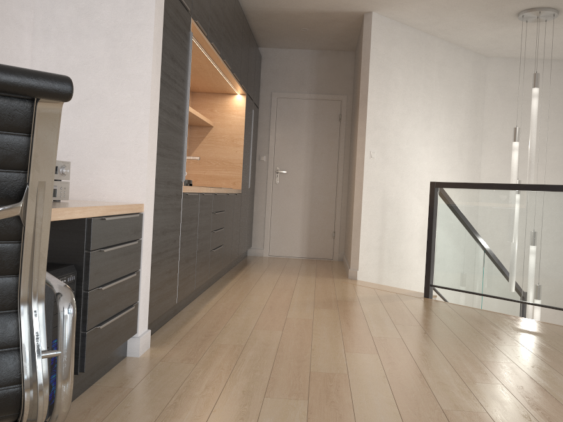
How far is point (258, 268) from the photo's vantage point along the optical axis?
20.3 feet

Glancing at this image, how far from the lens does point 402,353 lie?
3.08 meters

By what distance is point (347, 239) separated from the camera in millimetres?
6692

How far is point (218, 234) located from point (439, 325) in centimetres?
201

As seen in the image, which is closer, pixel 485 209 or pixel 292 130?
pixel 485 209

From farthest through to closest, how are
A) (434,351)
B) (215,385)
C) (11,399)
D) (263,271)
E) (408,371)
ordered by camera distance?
(263,271) → (434,351) → (408,371) → (215,385) → (11,399)

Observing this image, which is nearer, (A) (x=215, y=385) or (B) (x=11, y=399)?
(B) (x=11, y=399)

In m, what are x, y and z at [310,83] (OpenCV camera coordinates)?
(0.38, -1.64, 7.26)

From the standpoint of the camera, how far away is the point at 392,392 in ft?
8.04

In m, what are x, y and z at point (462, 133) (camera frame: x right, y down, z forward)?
(2.20, -0.94, 6.82)

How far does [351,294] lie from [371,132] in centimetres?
177

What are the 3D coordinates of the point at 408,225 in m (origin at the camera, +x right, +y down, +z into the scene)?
(1.40, 0.16, 6.21)

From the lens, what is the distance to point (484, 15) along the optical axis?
217 inches

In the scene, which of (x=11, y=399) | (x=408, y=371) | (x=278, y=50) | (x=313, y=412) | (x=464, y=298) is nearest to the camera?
(x=11, y=399)

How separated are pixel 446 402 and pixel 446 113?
4.79 meters

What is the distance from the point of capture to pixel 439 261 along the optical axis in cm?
478

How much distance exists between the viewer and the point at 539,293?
4.14 meters

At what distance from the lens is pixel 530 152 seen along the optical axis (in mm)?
5263

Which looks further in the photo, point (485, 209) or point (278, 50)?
point (278, 50)

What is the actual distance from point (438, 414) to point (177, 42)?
2.34 m

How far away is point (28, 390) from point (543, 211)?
13.0 ft

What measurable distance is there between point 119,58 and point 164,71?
0.28 metres

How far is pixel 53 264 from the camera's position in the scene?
2.13m
